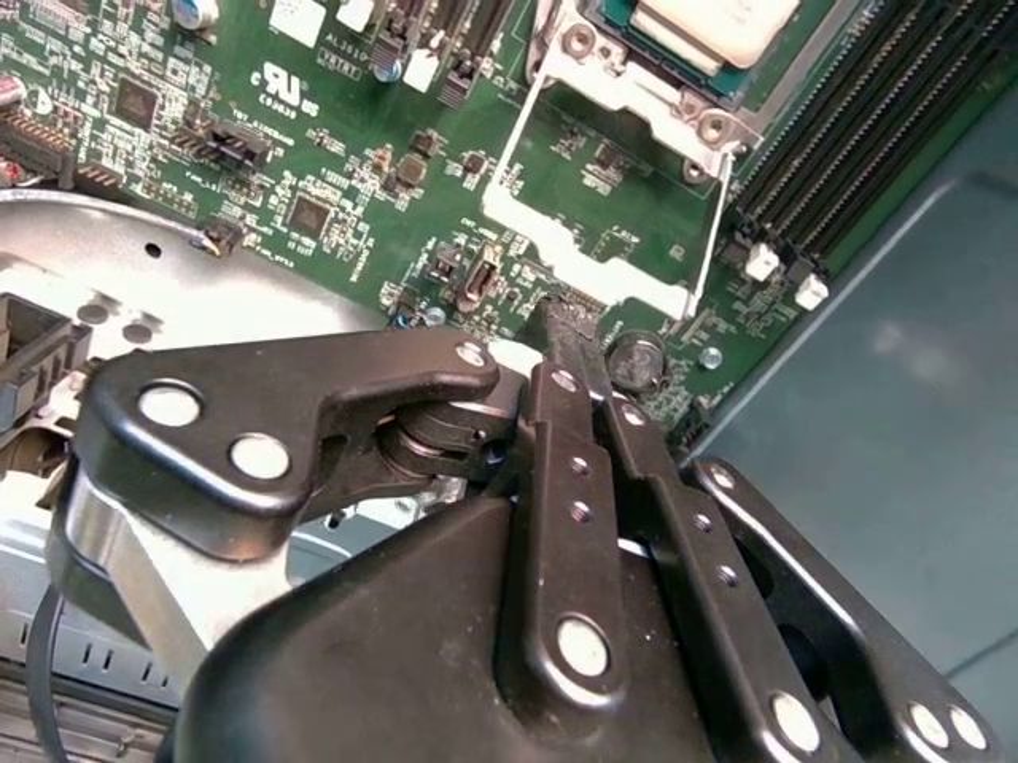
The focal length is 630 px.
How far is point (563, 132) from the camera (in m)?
0.190
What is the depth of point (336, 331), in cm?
24.5
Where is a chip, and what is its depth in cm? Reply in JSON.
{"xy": [135, 104], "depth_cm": 18.7}
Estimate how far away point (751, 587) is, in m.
0.086
